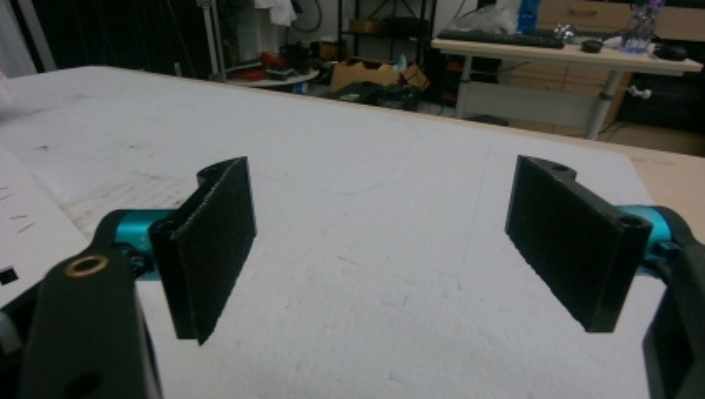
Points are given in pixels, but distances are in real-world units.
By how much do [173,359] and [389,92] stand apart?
175.6 cm

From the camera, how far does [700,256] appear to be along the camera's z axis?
6.8 centimetres

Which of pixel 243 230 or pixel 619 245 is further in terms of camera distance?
pixel 243 230

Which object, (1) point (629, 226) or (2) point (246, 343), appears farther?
(2) point (246, 343)

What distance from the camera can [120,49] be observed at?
1140 millimetres

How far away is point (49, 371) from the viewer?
4.6 centimetres

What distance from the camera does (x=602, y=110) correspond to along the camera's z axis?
1.514 metres

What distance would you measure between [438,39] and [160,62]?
3.414 ft

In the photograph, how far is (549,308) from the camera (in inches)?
6.91

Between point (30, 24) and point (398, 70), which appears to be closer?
point (30, 24)

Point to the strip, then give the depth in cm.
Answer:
(19, 241), 16.1 cm

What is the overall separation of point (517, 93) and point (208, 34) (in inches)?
75.41

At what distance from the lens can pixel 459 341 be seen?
15.8cm

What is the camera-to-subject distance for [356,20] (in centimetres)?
303.1

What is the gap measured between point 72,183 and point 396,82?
2.352 metres

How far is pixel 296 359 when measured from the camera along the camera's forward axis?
0.148 meters

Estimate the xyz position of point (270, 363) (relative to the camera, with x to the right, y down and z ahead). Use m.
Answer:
(-0.033, 0.067, 0.146)

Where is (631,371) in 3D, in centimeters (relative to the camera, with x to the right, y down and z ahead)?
(11.5, 7.1, 14.8)
